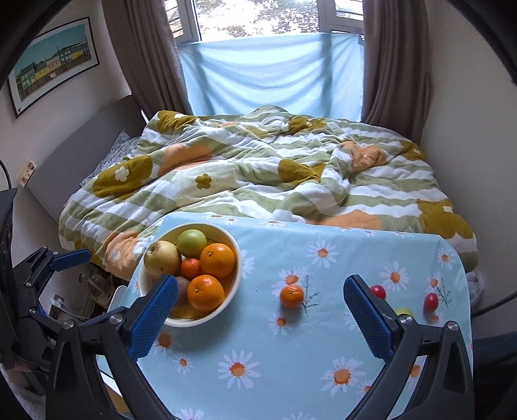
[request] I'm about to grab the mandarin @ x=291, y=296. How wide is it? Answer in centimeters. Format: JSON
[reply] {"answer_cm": 3.6}
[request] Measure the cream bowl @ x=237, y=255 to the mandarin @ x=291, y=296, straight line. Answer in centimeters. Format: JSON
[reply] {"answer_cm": 10.8}
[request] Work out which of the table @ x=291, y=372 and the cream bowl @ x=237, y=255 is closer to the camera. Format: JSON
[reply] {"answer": "table"}
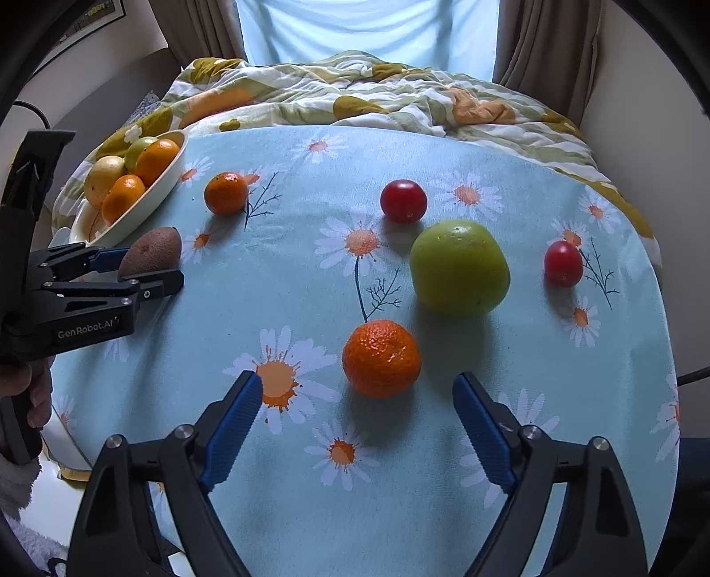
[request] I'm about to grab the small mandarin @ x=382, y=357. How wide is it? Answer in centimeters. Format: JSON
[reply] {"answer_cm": 3.5}
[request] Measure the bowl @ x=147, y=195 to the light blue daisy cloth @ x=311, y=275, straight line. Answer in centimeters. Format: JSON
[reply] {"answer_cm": 18.4}
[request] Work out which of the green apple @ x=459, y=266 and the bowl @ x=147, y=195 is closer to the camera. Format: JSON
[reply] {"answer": "green apple"}
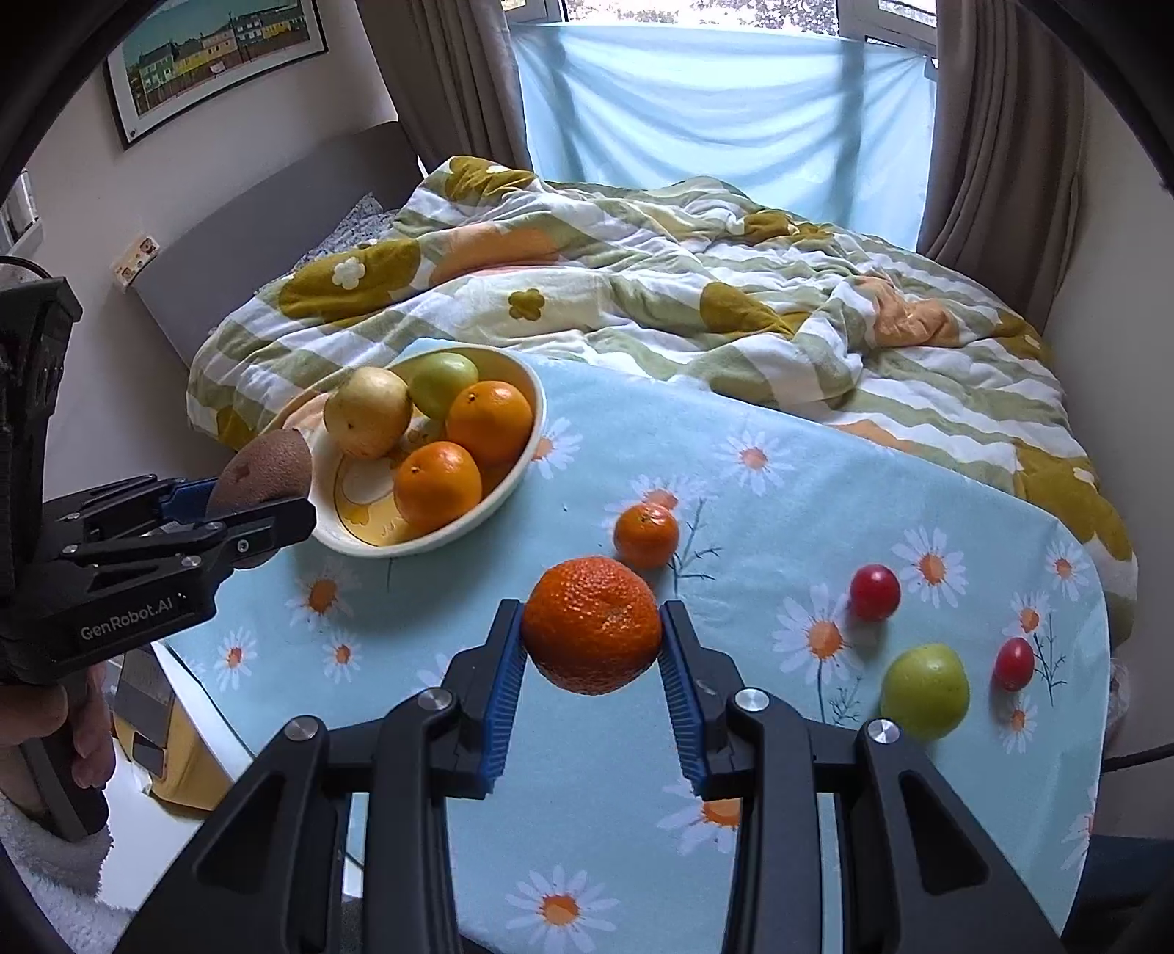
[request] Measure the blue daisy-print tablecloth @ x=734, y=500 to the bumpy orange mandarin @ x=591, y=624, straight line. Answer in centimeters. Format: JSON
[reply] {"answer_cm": 20.1}
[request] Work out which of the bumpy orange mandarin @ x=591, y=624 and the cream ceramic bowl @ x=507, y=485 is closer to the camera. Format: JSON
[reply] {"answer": "bumpy orange mandarin"}
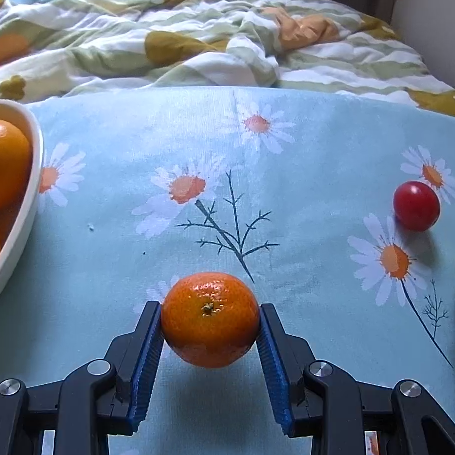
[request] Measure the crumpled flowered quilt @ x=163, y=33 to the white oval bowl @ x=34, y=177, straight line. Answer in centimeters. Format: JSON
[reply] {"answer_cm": 55.1}
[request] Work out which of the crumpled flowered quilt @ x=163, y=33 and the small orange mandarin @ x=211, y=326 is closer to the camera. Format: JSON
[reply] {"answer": "small orange mandarin"}
